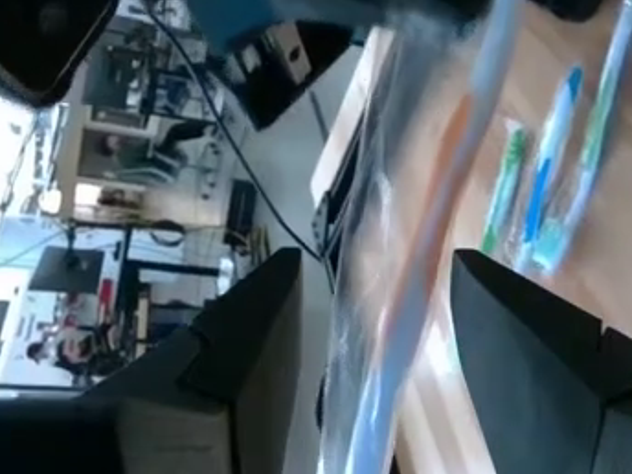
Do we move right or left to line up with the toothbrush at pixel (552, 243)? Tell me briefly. For alignment with the toothbrush at pixel (552, 243), the direction of travel is right.
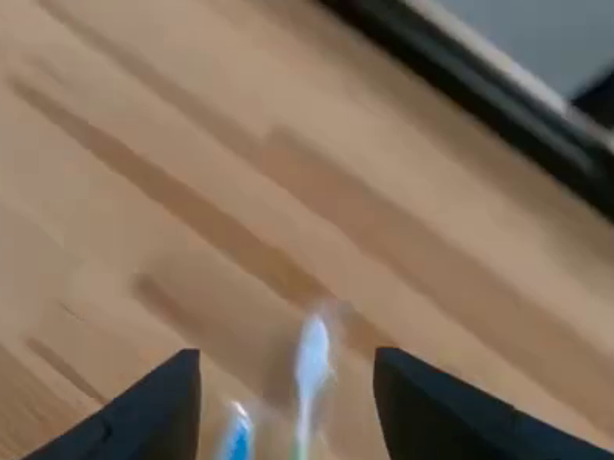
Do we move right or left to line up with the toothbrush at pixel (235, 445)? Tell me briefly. For alignment with the toothbrush at pixel (235, 445), the direction of travel is left.
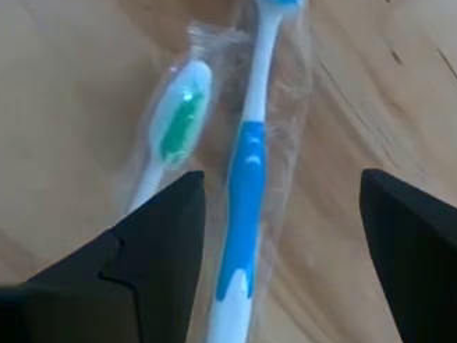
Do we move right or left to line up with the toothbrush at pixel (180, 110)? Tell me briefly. For alignment with the toothbrush at pixel (180, 110), the direction of travel is left.
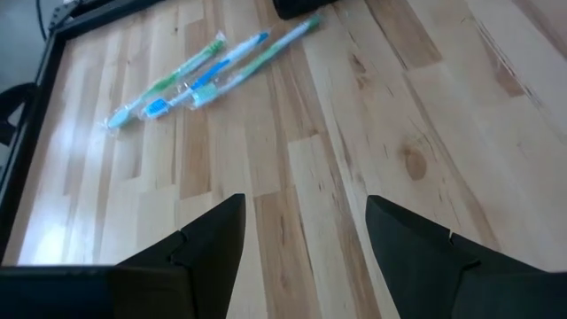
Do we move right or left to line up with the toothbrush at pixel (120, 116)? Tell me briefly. For alignment with the toothbrush at pixel (120, 116), the direction of travel is left.
